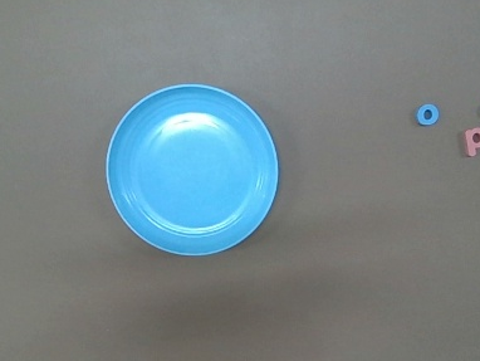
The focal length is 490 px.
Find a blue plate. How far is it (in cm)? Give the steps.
Pixel: (190, 165)
Opposite edges: (107, 169), (277, 169)
Size in the image = 277 - 107 = 170 px
True size ≈ 19.5 cm
Depth = focal length * true size / size in the image = 490 * 19.5 / 170 = 56.2 cm
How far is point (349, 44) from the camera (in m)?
0.558
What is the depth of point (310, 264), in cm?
60.6
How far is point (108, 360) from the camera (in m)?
0.624
